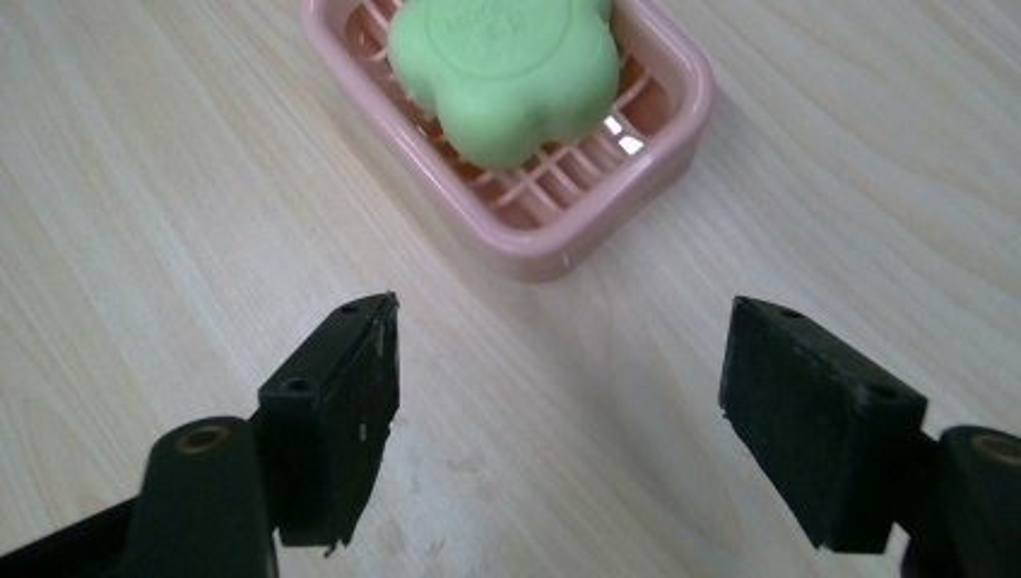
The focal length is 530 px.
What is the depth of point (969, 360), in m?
0.159
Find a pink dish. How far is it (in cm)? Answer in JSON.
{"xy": [538, 210], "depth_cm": 16.6}
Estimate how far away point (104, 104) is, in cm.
20.8
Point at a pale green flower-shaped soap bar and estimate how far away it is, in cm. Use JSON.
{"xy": [504, 63], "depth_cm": 13.4}
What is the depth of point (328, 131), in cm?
19.5
